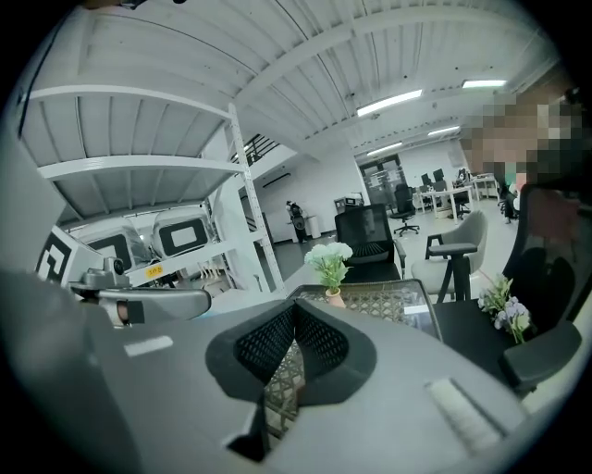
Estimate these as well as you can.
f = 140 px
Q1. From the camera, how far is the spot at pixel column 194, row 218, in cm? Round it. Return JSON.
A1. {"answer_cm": 65}

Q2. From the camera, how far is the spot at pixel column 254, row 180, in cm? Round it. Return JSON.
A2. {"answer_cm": 412}

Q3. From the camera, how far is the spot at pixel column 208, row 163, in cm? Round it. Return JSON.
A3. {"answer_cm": 60}

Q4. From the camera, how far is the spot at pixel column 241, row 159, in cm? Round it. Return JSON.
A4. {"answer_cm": 79}

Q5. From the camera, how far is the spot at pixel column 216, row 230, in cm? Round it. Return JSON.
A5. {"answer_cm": 115}

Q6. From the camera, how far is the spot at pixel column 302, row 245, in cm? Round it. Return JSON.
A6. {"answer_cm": 386}

